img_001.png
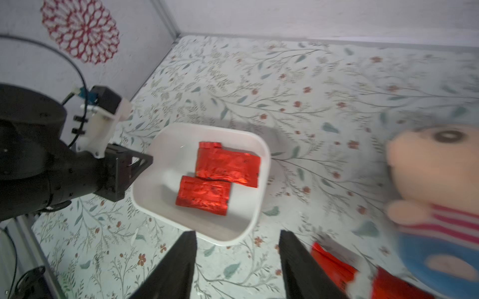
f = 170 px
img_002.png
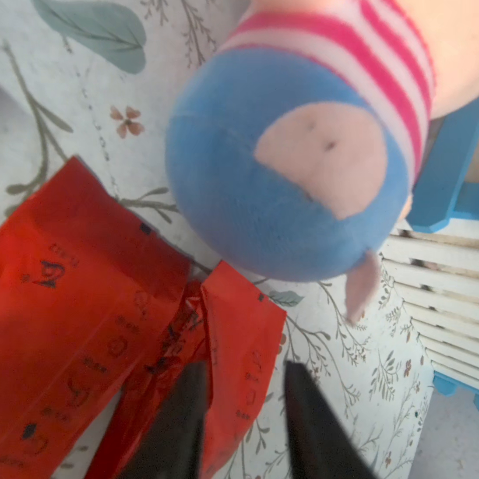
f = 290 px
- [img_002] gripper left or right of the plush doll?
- Left.
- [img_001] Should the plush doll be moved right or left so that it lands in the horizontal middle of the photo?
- Left.
